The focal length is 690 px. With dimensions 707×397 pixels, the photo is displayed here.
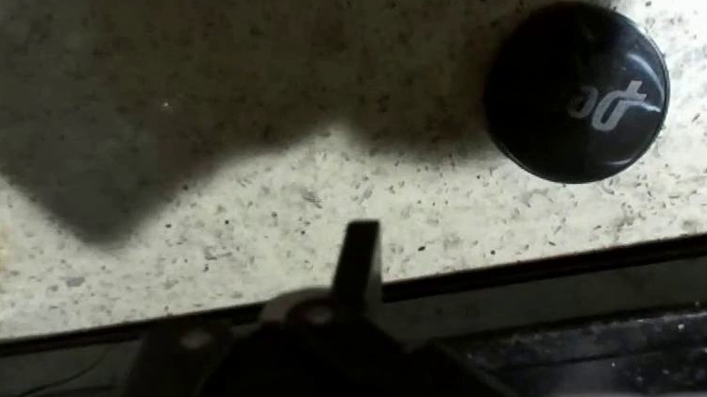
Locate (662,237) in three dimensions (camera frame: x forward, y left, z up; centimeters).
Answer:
(30.5, -14.2, -1.8)

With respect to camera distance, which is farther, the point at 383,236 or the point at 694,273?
the point at 383,236

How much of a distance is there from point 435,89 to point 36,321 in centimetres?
24.6

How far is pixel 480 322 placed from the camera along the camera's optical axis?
1.008 ft

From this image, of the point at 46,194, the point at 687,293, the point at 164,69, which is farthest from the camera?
the point at 46,194

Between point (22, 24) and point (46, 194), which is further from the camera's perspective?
point (46, 194)

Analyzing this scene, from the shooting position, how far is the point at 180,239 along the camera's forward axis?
0.351 meters

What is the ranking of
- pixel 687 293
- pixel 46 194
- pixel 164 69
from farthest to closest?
pixel 46 194, pixel 164 69, pixel 687 293

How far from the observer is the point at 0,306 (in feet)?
1.272

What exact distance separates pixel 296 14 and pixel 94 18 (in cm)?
9.0

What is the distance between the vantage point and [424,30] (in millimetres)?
288

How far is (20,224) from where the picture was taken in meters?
0.365

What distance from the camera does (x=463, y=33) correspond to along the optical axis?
0.285 m

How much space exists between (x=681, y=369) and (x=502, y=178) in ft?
0.375

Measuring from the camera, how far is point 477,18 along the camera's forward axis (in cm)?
28.2

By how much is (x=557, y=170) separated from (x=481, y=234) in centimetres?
5.0

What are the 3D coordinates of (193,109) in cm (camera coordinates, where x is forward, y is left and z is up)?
(32.2, 7.2, 4.0)

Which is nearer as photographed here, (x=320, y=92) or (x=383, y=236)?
(x=320, y=92)

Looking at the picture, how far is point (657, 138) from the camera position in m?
0.279

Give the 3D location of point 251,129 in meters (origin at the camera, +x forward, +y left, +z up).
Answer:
(0.320, 0.045, 0.032)

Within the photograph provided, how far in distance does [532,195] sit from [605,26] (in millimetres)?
82

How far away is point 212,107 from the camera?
320 millimetres

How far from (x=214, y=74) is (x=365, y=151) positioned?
2.93 inches
